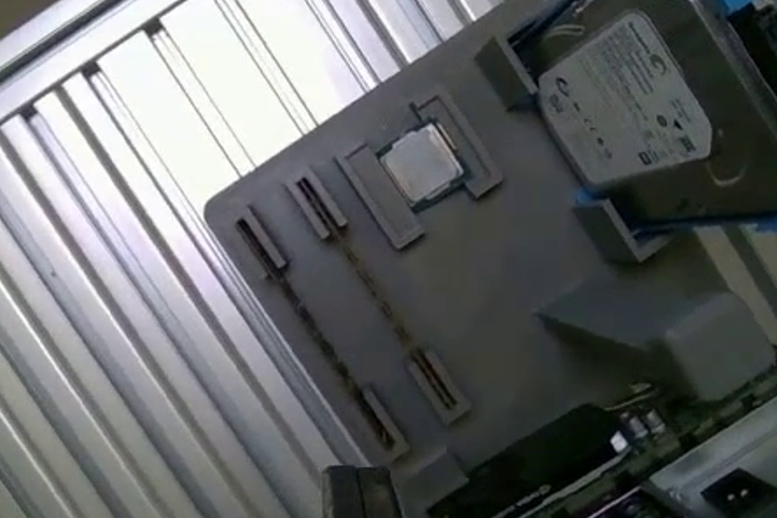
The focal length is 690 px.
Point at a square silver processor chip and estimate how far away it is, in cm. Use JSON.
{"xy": [420, 161], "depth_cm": 34.3}
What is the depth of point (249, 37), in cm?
35.6
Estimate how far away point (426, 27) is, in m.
0.35
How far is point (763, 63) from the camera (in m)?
0.21
